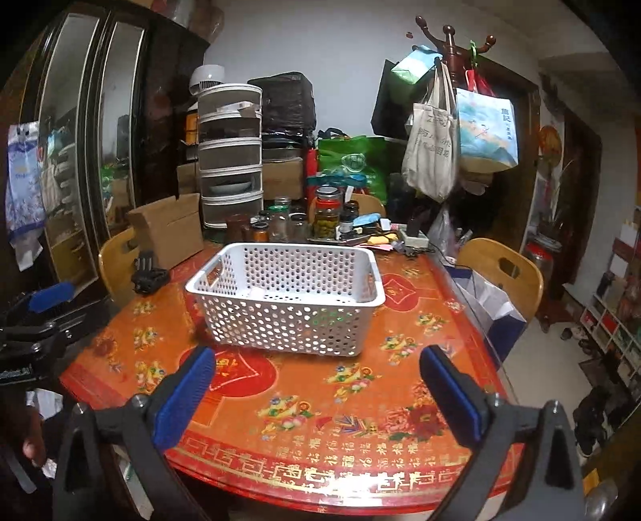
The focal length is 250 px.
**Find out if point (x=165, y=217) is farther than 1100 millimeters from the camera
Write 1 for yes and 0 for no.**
0

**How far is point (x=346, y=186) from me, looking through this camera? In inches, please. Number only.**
49

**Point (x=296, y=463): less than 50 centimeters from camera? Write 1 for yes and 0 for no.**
1

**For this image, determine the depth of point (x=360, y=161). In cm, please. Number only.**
118

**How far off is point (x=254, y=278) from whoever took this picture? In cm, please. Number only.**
55

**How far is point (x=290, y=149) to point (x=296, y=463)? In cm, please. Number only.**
122

